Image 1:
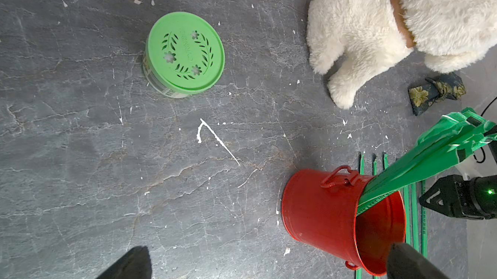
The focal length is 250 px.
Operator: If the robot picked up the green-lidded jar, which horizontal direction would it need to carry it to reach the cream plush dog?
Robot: Right.
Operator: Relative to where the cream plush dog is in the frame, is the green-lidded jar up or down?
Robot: Down.
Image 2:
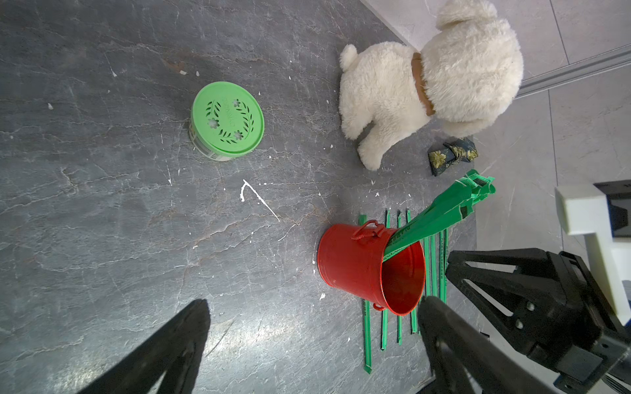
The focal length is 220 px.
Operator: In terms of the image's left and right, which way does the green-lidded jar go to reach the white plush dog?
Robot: Right.
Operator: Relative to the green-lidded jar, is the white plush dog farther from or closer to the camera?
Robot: Farther.
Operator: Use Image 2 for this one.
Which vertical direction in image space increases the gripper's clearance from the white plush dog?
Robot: Down.
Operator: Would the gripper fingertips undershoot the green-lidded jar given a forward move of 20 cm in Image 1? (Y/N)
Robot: N.
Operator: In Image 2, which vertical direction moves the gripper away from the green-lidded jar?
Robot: Down.
